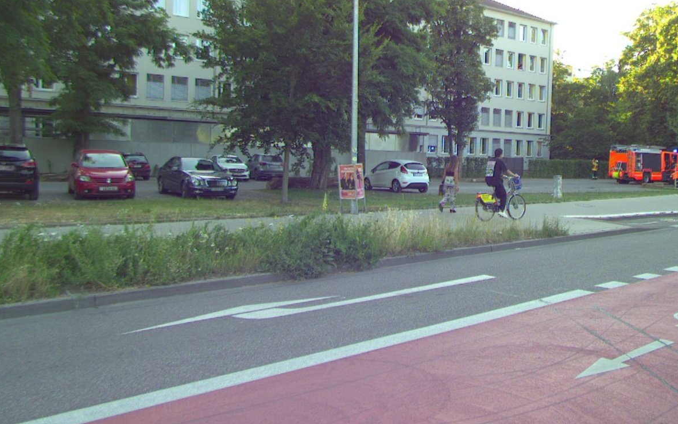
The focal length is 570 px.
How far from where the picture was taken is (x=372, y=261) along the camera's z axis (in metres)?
8.82

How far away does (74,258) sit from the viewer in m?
7.27

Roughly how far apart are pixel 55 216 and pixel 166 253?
531 centimetres

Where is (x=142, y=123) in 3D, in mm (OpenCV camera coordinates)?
(-11827, -5170, 35540)

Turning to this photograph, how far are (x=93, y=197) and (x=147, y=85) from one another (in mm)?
27143

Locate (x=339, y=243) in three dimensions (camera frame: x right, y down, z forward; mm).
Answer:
(27, 447, 8742)

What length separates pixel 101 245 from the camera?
703 cm

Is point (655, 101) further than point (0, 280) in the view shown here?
Yes

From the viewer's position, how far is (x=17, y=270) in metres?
6.52

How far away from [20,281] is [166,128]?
30.9 m

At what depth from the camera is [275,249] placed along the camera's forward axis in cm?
838

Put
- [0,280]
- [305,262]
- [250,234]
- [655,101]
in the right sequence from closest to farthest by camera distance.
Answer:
[0,280] < [305,262] < [250,234] < [655,101]

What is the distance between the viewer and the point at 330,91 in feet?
57.4

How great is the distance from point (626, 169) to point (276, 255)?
44664 millimetres

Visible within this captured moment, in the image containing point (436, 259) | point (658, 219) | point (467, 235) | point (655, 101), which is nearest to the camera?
point (436, 259)

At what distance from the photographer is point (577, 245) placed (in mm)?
10814

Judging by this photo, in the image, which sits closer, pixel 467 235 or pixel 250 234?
pixel 250 234

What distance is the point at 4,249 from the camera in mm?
7093

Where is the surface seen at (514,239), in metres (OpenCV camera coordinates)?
(3.46, 0.52, 11.00)

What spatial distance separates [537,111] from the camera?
64225 mm

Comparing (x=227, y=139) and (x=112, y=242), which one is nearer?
(x=112, y=242)

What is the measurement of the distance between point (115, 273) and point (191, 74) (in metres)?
40.7

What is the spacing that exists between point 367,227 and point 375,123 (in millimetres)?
15436
